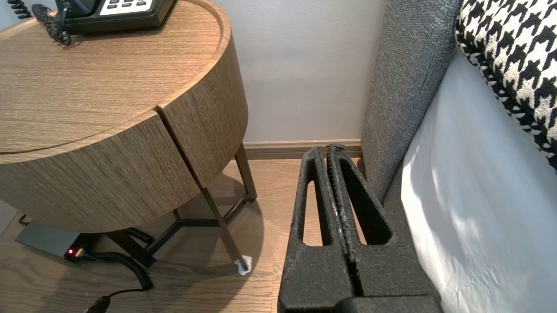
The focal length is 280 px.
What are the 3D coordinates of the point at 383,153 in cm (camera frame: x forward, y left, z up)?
(56.2, -20.5, 0.9)

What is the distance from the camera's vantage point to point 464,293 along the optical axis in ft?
1.214

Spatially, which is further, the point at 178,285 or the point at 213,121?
the point at 178,285

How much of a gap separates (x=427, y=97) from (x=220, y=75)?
268 mm

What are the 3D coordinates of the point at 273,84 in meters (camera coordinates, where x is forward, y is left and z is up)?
(0.759, 0.018, 0.198)

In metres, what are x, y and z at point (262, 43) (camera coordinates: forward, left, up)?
(0.660, 0.041, 0.269)

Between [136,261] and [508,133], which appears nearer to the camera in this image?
[508,133]

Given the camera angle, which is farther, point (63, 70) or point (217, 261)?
point (217, 261)

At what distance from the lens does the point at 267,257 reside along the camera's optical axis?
36.09 inches

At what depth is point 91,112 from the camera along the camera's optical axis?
30.6cm

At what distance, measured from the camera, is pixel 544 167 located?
236 mm

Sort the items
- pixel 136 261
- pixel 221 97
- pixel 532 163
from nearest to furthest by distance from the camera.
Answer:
pixel 532 163 → pixel 221 97 → pixel 136 261

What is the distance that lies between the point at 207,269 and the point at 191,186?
597 mm

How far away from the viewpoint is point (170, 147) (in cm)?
32.9

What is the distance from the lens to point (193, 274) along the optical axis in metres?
0.875

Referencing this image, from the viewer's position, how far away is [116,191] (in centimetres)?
32.3

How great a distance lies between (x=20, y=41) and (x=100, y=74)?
209mm

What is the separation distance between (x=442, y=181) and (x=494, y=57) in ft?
0.643

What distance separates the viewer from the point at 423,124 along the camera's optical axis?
41.0cm

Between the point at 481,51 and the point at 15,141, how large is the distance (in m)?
0.459

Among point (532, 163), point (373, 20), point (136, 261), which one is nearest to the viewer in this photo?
point (532, 163)

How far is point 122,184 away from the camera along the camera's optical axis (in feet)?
1.046

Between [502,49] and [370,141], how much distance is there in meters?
0.485
